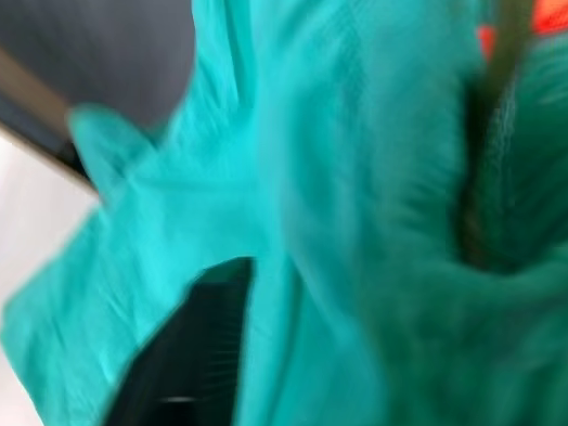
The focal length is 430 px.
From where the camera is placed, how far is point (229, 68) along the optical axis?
0.171m

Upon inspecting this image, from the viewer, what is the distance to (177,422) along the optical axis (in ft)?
0.213

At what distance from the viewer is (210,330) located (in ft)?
0.253

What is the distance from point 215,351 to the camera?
7.3 centimetres

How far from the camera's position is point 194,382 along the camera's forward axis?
0.067m

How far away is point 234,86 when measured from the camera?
17.1 cm
